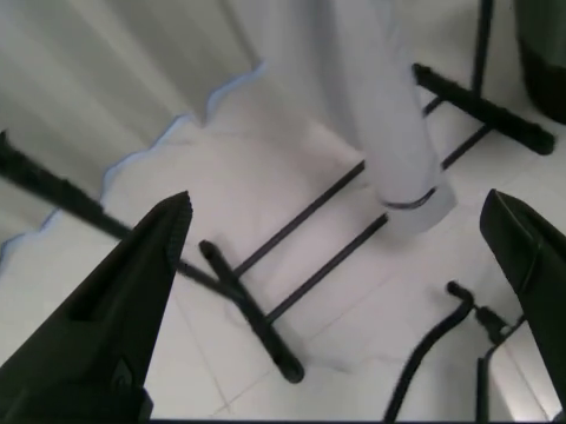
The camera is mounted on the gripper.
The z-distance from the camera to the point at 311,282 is 83.8 centimetres.
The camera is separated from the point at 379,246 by 82.6 centimetres.
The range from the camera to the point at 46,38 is 91.1 centimetres.
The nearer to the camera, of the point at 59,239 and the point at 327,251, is the point at 327,251.
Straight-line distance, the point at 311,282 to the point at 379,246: 16.5 centimetres.
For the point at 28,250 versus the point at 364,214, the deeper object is the point at 28,250.
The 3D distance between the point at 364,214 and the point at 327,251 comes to 12.1 centimetres.
